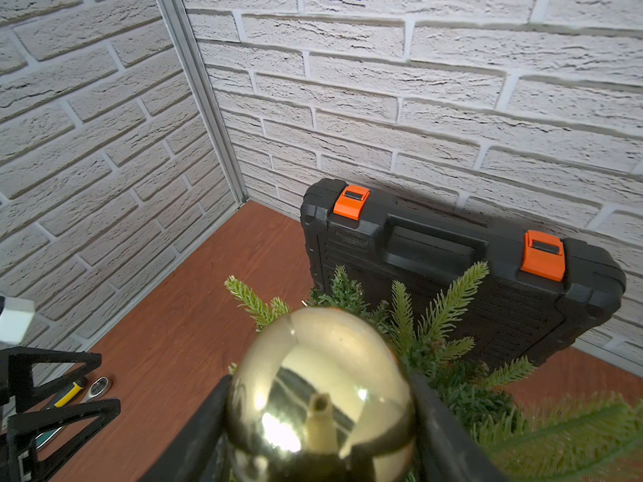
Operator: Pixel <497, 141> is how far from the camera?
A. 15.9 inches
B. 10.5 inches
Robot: A.
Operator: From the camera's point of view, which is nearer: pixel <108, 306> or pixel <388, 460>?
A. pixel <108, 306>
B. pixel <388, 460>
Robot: B.
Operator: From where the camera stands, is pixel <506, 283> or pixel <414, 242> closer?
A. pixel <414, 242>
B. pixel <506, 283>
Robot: B.
